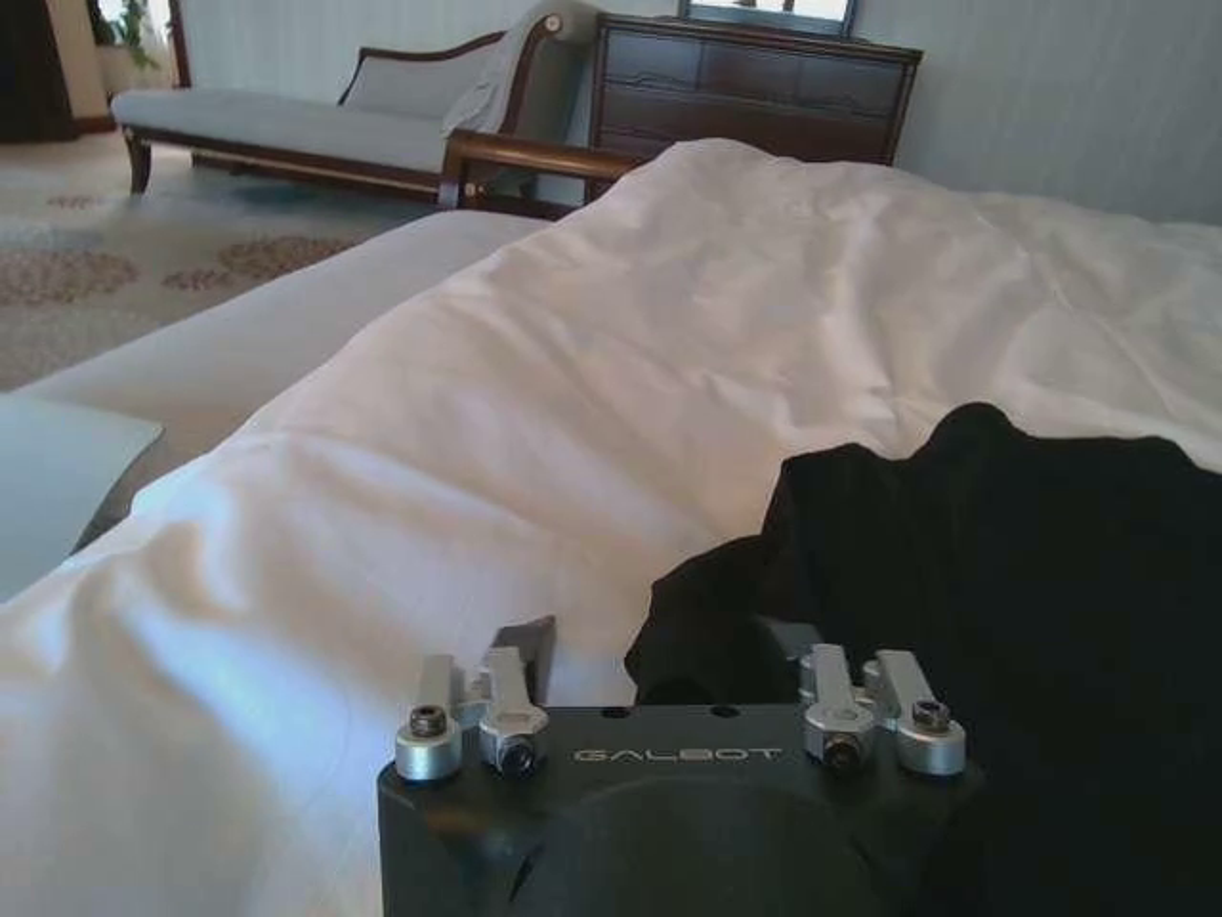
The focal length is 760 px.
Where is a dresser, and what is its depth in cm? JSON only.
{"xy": [791, 94], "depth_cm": 260.6}
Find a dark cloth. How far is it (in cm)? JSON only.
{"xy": [1045, 572], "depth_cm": 28.3}
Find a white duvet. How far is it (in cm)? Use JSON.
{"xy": [569, 419], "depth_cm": 31.3}
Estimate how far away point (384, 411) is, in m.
0.282
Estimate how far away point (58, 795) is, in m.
0.151
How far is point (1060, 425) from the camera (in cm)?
42.2
